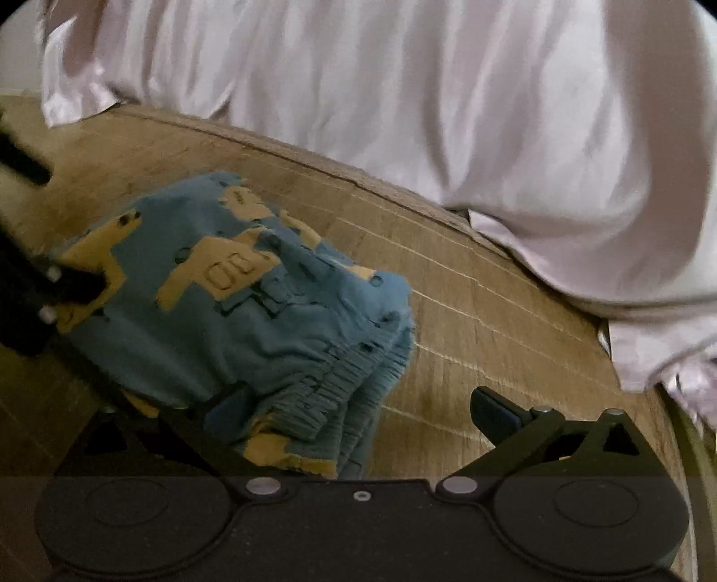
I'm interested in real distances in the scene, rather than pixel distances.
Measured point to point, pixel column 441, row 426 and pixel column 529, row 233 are 36.5 cm apart.
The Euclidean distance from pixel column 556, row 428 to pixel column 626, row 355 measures 44.4 cm.
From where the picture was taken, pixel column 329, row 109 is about 44.2 cm away.
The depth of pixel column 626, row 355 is 36.8 cm.
